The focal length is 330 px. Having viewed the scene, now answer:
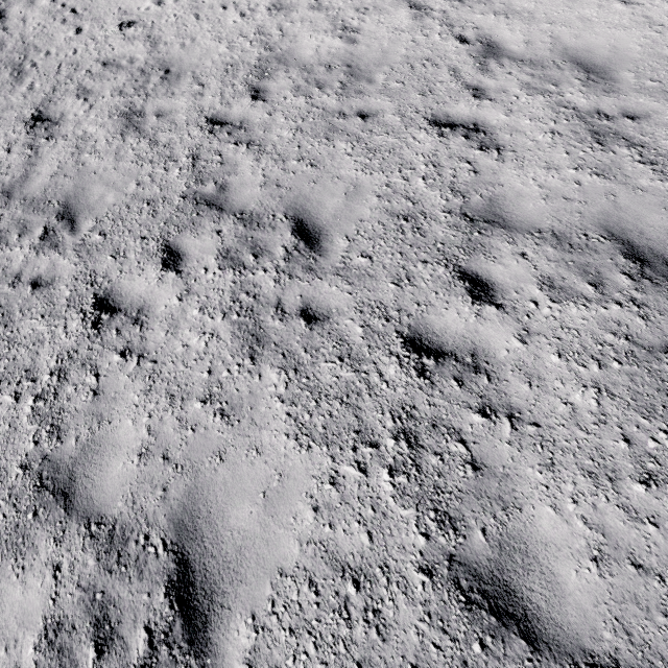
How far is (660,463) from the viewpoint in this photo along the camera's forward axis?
2.85 m

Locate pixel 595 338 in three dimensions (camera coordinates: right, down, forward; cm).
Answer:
(272, 5, 347)

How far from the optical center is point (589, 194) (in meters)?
4.49

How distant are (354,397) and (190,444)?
5.72 ft

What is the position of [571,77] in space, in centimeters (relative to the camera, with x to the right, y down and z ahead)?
(405, -438, 570)

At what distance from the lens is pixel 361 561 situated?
9.08 ft

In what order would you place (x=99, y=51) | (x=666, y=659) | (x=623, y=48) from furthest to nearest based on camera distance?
(x=99, y=51), (x=623, y=48), (x=666, y=659)

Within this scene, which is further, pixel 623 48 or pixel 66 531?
pixel 623 48

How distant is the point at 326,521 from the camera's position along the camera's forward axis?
2938 millimetres

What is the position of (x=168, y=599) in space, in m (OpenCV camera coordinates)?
(-1.39, 2.23, 2.80)

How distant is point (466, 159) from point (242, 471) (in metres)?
5.27

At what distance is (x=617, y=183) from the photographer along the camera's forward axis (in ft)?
14.9

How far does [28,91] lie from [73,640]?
10648 millimetres

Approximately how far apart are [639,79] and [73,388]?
9.55 m

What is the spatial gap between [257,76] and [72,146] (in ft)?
12.8

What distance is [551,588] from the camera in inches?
100

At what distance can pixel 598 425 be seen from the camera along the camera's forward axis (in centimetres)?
306

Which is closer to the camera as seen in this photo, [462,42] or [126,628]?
[126,628]

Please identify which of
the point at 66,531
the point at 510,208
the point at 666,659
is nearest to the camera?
the point at 666,659

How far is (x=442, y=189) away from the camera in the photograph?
15.9 feet

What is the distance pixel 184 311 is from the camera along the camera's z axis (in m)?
4.26

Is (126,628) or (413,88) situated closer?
(126,628)

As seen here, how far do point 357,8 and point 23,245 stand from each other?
27.4ft
